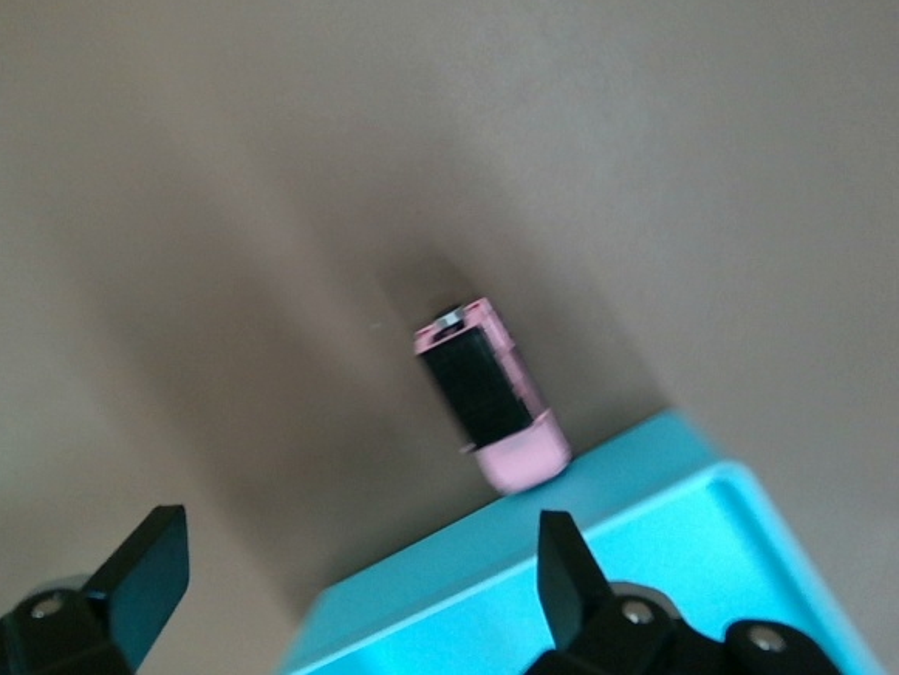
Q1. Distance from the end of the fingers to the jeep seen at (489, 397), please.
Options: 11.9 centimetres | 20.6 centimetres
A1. 20.6 centimetres

